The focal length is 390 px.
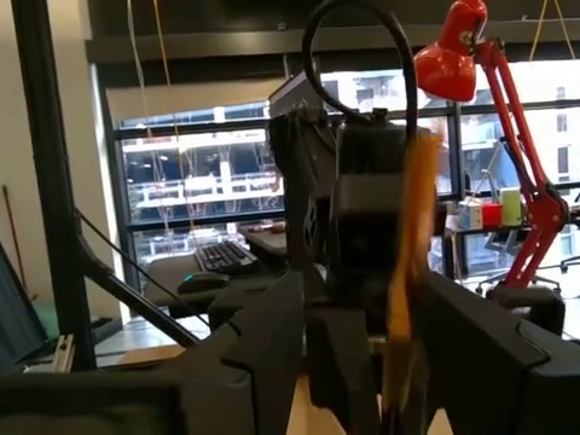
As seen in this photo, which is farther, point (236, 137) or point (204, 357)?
point (236, 137)

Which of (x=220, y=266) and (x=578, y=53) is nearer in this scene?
(x=220, y=266)

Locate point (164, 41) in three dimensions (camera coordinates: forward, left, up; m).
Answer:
(3.404, 1.043, 1.483)

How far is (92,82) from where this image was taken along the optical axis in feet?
11.020

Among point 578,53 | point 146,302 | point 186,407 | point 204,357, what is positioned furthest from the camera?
point 578,53

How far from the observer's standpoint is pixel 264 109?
3.546 meters

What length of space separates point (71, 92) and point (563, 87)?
168.95 inches

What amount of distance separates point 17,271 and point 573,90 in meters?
5.238

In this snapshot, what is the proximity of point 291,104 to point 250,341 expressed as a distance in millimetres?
1396

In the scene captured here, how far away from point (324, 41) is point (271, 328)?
374.0 cm

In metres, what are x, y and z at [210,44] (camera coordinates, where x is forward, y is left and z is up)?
(3.407, 0.664, 1.479)

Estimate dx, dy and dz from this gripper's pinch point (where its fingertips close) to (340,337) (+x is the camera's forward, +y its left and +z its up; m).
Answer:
(0.074, -0.002, -0.037)

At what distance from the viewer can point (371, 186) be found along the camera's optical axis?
0.680ft

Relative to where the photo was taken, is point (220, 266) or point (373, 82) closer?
point (220, 266)

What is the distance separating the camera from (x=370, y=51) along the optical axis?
347.3 cm

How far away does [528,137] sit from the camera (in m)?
0.464

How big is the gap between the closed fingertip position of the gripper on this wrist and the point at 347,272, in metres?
0.112

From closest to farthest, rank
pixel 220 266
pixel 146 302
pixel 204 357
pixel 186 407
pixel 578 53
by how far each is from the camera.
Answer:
pixel 186 407
pixel 204 357
pixel 146 302
pixel 220 266
pixel 578 53

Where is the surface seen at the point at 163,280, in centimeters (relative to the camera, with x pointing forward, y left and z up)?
(111.8, 34.4, -17.5)

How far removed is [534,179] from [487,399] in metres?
0.473

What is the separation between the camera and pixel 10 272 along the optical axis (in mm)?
3163

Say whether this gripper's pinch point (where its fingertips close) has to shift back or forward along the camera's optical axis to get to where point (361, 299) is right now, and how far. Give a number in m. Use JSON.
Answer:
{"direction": "forward", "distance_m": 0.098}

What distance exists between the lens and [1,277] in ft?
10.042

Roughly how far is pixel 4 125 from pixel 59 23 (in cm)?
95.9

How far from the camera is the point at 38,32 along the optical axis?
0.611m

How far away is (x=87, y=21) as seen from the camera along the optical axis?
3.329 metres

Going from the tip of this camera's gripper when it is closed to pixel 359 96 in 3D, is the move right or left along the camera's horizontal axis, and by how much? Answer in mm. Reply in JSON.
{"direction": "right", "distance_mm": 617}
